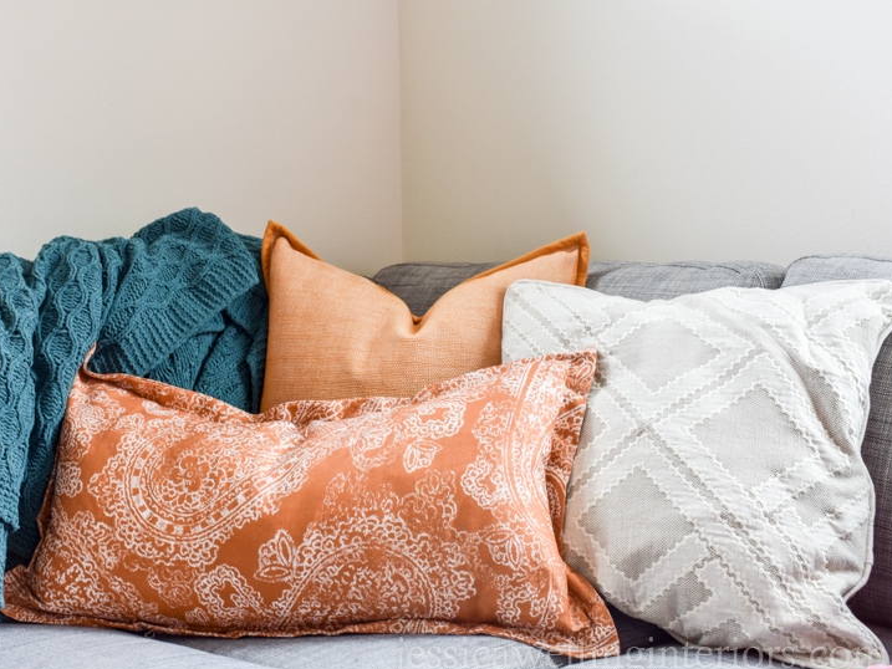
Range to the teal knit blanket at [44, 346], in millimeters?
1956 millimeters.
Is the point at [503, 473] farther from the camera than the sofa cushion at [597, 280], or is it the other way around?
The sofa cushion at [597, 280].
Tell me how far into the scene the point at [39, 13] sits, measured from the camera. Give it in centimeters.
235.3 centimeters.
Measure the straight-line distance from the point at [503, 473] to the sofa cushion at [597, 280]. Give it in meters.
0.511 meters.
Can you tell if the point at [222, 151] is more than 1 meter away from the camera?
Yes.
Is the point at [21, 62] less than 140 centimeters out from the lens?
No.
